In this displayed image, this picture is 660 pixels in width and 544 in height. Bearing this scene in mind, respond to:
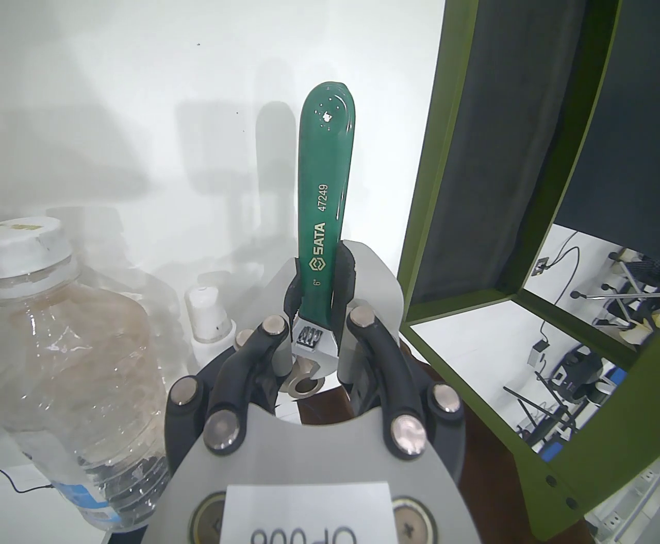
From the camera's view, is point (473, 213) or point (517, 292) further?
point (517, 292)

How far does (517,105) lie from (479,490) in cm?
62.2

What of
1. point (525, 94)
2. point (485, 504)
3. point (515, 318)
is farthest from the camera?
point (515, 318)

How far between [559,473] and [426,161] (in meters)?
0.403

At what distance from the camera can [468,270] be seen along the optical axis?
1.800ft

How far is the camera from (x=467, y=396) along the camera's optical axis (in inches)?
12.86

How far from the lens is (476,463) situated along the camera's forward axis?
1.170ft

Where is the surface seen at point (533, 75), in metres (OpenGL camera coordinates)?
(0.365, 0.319, -0.378)

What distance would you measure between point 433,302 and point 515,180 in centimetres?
30.2

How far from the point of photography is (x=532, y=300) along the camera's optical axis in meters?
0.543

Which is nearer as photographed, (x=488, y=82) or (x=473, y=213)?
(x=488, y=82)

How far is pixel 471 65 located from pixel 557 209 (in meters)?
0.362

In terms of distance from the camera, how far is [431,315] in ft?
1.647

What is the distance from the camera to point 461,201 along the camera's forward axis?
0.447m

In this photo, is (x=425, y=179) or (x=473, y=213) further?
(x=473, y=213)

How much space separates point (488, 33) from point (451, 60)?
116 mm

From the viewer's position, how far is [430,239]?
1.517ft

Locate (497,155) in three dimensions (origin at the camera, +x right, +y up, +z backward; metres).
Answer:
(0.323, 0.195, -0.429)

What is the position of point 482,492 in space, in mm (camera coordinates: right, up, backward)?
(238, -338, -326)

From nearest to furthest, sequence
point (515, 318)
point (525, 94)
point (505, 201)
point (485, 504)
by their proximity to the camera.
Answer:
point (485, 504), point (525, 94), point (505, 201), point (515, 318)

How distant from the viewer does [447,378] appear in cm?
35.4

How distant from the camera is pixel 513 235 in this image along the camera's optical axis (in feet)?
1.801

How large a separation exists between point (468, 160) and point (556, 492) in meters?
0.463
